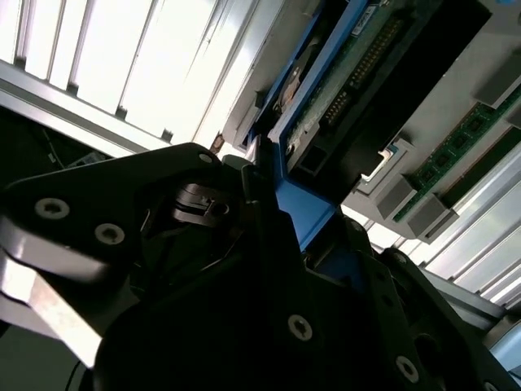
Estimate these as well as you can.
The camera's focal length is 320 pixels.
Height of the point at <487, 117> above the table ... 26 mm
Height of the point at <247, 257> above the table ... 186 mm
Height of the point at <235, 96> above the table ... 0 mm
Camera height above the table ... 252 mm
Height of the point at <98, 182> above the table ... 182 mm
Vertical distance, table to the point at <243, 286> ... 196 mm
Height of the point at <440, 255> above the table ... 0 mm
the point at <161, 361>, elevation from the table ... 219 mm
